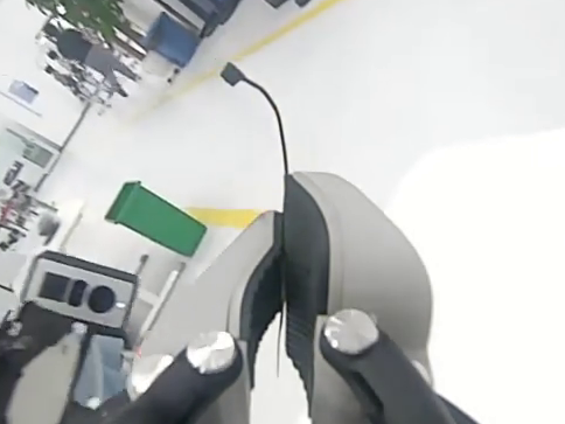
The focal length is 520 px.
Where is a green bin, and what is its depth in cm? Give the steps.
Position in the image: (138, 209)
Endpoints: (116, 197), (198, 245)
Apparent size = √((198 − 116)² + (245 − 197)²) = 95 px
Actual size ≈ 47.4 cm
Distance from the camera = focal length × actual size ÷ apparent size = 520 × 47.4 ÷ 95 = 259.5 cm
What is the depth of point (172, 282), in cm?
269.2
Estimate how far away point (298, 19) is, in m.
3.359
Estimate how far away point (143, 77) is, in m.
5.502
